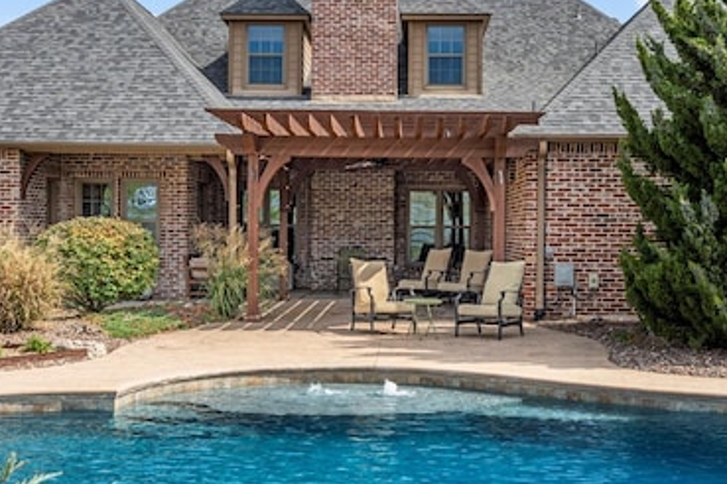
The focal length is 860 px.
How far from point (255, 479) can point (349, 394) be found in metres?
2.61

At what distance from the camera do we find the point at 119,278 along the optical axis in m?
13.6

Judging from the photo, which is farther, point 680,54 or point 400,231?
point 400,231

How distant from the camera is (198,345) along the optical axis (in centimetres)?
1119

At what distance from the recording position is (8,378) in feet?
28.9

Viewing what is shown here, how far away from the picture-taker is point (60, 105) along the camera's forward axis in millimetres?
16333

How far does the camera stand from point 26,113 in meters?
16.1

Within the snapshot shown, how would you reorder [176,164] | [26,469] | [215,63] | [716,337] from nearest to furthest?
[26,469] → [716,337] → [176,164] → [215,63]

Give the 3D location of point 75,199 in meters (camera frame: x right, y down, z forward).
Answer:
(-5.69, -0.84, 17.18)

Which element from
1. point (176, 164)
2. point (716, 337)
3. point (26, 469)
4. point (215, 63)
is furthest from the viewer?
point (215, 63)

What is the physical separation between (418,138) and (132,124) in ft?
18.6

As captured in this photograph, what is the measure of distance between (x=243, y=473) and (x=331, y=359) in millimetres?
3509

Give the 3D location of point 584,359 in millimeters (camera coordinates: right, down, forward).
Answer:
(2602, 1383, 10099)

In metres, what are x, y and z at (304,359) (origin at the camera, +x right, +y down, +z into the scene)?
(-0.68, 1.35, 9.90)

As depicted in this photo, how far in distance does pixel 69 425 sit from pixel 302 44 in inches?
485

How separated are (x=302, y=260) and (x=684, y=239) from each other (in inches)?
409

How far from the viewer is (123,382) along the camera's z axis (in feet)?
27.9

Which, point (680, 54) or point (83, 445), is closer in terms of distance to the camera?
point (83, 445)

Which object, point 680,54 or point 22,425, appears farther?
point 680,54

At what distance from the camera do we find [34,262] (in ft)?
38.2

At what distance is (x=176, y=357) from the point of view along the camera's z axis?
10.2 m

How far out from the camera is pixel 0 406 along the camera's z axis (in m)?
7.99

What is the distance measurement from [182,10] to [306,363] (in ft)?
46.5
